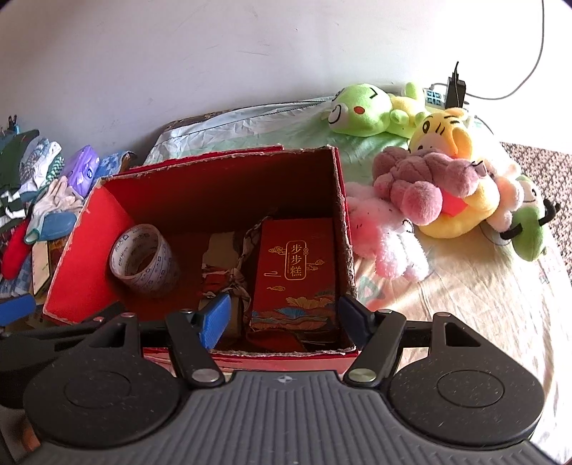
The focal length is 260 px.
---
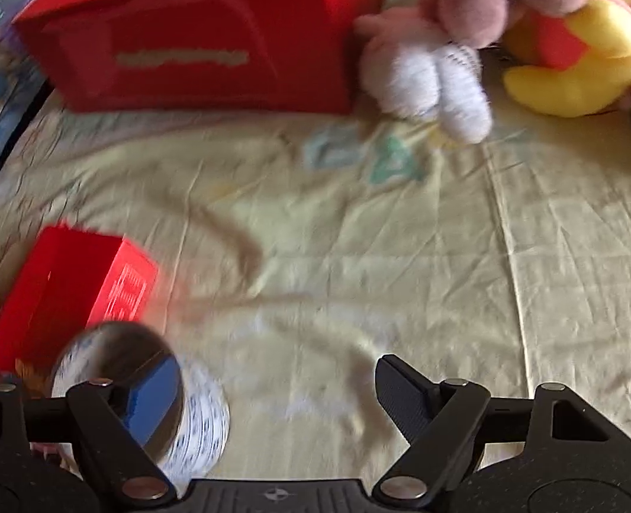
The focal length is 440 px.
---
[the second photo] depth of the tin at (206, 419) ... 192 mm
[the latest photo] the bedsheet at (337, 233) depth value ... 266 mm
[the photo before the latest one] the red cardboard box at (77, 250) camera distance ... 237 mm
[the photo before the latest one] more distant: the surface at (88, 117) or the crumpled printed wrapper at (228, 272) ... The surface at (88, 117)
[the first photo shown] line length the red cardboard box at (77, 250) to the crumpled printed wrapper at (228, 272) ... 184 mm
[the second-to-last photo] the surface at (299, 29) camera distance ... 430 mm
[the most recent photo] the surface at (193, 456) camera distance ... 183 mm
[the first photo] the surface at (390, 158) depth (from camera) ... 309 mm
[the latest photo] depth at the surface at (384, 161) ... 289 mm
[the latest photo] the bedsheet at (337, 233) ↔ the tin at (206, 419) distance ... 132 mm
